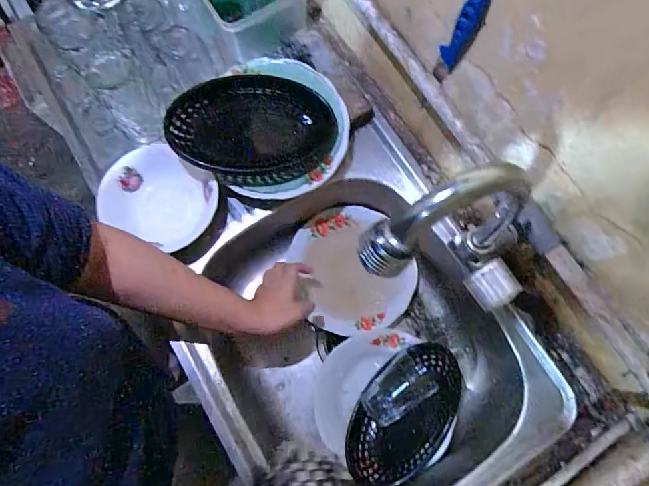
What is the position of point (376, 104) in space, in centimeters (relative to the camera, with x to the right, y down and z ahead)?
(8.1, -21.6, 65.2)

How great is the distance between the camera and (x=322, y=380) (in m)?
0.655

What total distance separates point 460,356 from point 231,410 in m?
0.357

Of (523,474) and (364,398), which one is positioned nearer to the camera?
(523,474)

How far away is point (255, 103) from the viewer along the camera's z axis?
567 millimetres

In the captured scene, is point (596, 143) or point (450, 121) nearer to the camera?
point (596, 143)

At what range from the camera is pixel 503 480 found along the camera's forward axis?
20.03 inches

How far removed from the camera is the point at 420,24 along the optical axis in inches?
19.17

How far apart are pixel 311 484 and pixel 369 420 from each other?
0.197 m

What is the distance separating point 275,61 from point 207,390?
457 mm

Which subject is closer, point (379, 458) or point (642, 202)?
point (642, 202)

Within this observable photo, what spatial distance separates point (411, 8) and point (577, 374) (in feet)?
1.651

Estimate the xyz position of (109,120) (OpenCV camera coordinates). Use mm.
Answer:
(-299, -170, 581)

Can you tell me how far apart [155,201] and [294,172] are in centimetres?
20.0

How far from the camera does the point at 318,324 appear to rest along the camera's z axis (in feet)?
2.147

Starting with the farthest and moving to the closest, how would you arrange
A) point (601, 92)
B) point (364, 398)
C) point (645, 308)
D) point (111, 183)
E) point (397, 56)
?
point (364, 398) > point (111, 183) > point (397, 56) > point (645, 308) > point (601, 92)

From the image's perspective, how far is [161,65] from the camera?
604 mm

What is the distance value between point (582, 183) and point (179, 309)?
17.09 inches

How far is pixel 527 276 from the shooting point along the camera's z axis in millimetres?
553

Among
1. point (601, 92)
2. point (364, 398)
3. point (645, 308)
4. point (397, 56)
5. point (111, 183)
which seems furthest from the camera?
point (364, 398)

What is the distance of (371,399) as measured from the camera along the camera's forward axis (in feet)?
2.050

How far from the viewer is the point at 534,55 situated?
380mm

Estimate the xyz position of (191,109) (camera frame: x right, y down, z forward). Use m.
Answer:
(-0.173, -0.174, 0.547)
